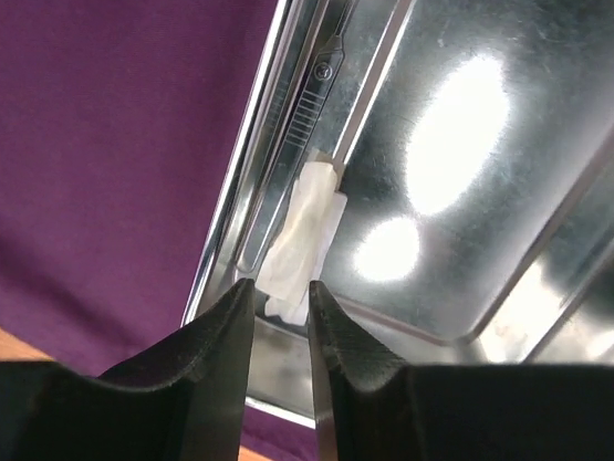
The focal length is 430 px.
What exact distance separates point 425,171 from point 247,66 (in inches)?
3.20

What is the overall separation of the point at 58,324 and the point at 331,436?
0.189 metres

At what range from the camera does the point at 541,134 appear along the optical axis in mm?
163

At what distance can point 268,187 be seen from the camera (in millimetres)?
185

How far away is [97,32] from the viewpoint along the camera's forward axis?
0.167 meters

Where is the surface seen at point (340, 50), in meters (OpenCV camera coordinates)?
(0.012, -0.067, 0.160)

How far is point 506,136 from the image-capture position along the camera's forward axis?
165 mm

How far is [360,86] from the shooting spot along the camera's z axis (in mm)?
164

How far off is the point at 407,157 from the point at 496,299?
3.06 inches

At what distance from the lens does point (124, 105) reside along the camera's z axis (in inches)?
6.96

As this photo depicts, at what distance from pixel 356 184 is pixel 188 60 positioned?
0.083m

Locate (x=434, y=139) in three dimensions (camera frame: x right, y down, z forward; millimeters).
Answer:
(50, -35, 169)

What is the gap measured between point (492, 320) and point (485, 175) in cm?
7.0

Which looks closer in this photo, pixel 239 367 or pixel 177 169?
pixel 239 367

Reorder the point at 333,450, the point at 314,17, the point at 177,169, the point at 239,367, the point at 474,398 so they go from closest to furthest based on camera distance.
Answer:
the point at 474,398
the point at 333,450
the point at 239,367
the point at 314,17
the point at 177,169

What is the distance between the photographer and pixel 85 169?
0.626 ft

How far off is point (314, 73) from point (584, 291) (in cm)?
14.6

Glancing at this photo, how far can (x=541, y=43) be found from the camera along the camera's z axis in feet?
0.495

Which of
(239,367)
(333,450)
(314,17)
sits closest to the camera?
(333,450)

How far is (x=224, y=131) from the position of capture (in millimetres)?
176

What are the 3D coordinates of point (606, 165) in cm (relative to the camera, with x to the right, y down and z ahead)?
(11.4, -2.5, 16.4)

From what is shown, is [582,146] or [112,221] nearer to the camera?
[582,146]

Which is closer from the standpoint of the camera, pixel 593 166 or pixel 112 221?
pixel 593 166
